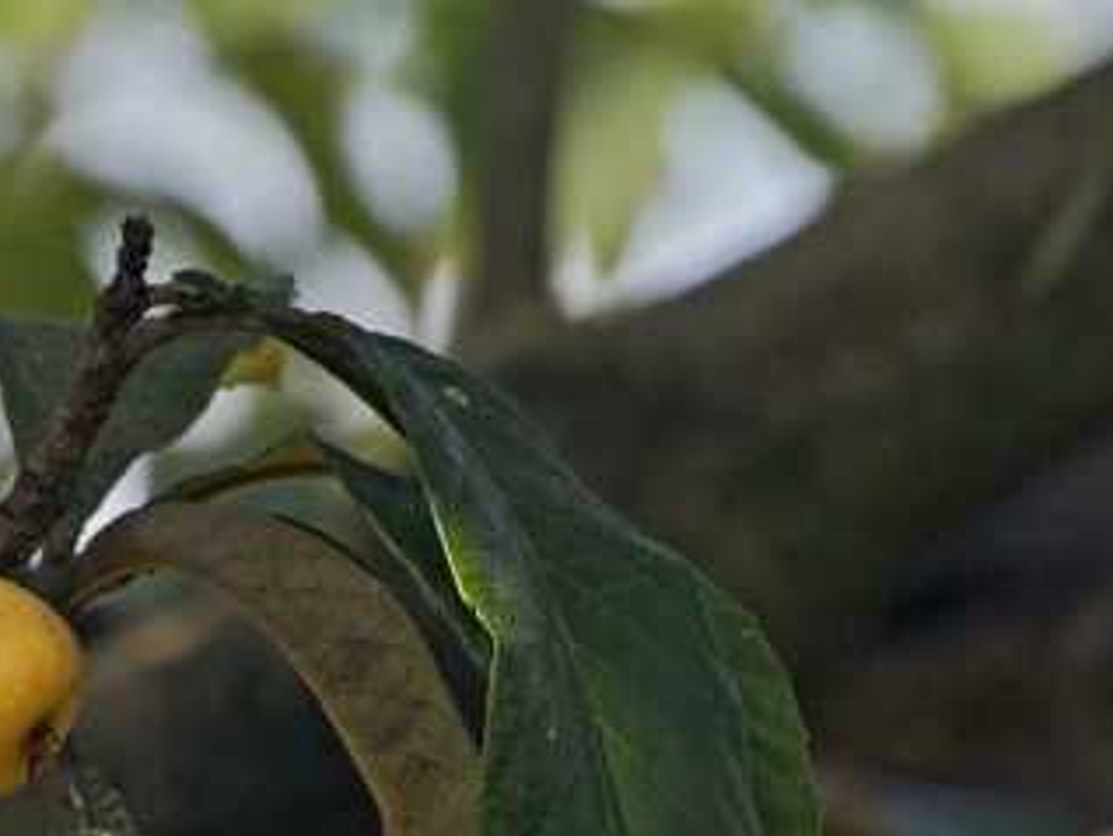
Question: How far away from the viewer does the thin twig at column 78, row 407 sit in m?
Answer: 0.94 m

